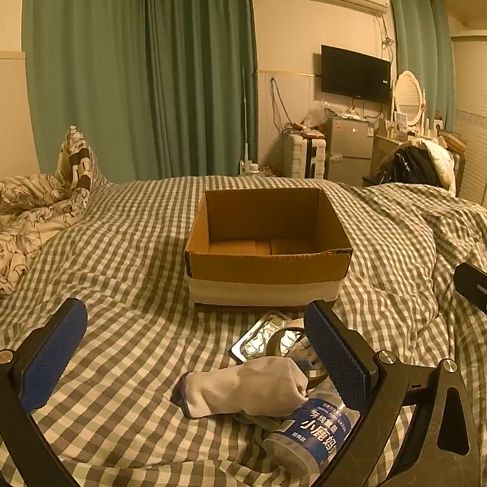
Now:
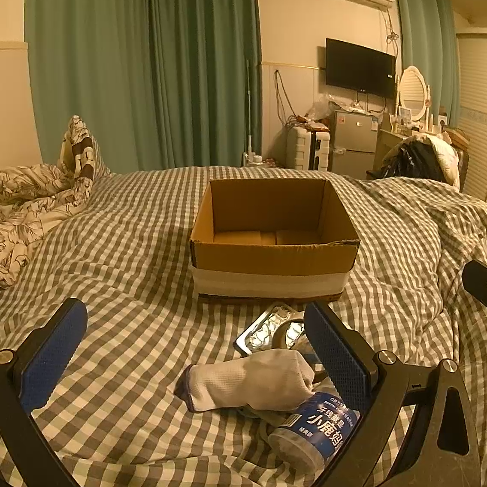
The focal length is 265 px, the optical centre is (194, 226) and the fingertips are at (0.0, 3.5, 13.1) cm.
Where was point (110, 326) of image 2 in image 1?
[107, 335]
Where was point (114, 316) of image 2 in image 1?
[111, 326]
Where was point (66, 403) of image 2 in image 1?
[65, 409]
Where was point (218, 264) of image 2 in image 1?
[213, 273]
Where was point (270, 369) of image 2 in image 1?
[264, 376]
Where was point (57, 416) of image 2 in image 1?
[56, 422]
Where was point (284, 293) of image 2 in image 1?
[279, 301]
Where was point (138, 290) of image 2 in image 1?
[135, 300]
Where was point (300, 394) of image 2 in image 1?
[294, 400]
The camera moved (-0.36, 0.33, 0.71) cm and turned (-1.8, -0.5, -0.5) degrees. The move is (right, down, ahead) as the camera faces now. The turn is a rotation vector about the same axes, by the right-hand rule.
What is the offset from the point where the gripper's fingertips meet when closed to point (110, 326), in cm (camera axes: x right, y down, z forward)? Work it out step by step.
In image 1: (107, 335)
Lens distortion: too large to triangulate
Estimated depth ≈ 25.0 cm
Right of the camera ≈ -8.7 cm
Down from the camera ≈ 10.4 cm
Offset = (right, down, depth) − fingertips = (-8.7, 10.4, 25.0) − (0.0, 3.5, 13.1) = (-8.7, 6.9, 11.9) cm
Between the fingers? no
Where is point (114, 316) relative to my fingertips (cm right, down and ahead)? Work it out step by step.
In image 1: (111, 326)
Lens distortion: too large to triangulate
Estimated depth ≈ 26.9 cm
Right of the camera ≈ -8.8 cm
Down from the camera ≈ 9.9 cm
Offset = (right, down, depth) − fingertips = (-8.8, 9.9, 26.9) − (0.0, 3.5, 13.1) = (-8.8, 6.4, 13.8) cm
Between the fingers? no
